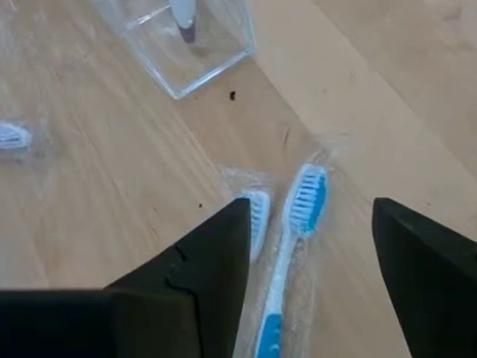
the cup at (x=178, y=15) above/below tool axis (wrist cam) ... up by 5.0 centimetres
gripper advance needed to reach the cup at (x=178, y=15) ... 10.8 centimetres
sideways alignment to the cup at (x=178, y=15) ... left by 5.9 centimetres
